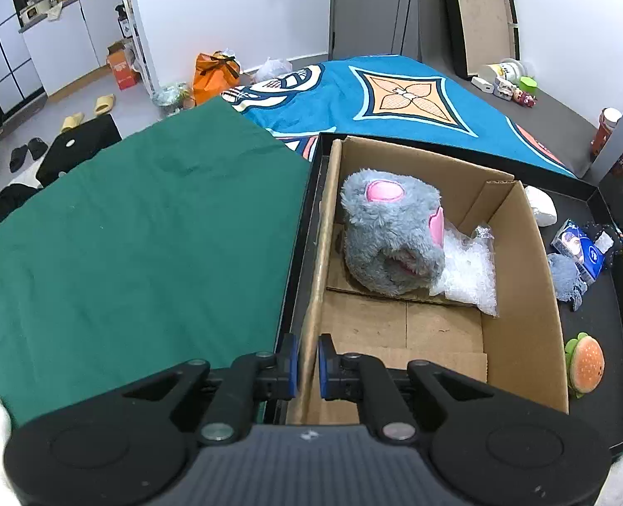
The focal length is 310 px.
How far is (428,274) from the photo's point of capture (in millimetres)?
201

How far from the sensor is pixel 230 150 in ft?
1.245

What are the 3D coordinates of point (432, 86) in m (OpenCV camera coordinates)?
(0.220, -0.305, 0.476)

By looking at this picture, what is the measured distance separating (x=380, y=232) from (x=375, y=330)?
0.085 m

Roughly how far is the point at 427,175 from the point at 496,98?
0.563 meters

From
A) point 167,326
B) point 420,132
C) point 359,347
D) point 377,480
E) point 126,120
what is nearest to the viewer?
point 377,480

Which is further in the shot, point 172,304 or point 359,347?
point 172,304

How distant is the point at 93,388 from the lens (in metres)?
0.214

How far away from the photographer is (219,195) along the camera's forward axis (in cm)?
33.7

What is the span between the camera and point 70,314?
254 mm

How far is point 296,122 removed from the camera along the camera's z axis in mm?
410

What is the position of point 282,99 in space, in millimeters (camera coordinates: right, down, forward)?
(-45, -243, 446)

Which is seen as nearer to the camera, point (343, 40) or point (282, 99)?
point (282, 99)

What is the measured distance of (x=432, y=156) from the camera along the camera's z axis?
0.212 m

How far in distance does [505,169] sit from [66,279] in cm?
55.4

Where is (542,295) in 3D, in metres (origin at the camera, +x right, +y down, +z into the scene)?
(0.150, 0.025, 0.158)

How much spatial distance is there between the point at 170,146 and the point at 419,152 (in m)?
0.342

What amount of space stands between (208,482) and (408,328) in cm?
21.8

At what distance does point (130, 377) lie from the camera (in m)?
0.224

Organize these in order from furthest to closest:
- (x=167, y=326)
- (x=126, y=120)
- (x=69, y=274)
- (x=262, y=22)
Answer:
(x=126, y=120)
(x=262, y=22)
(x=69, y=274)
(x=167, y=326)

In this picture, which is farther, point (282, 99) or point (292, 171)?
point (282, 99)

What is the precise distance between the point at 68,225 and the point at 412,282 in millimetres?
413

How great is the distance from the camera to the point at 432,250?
0.192m
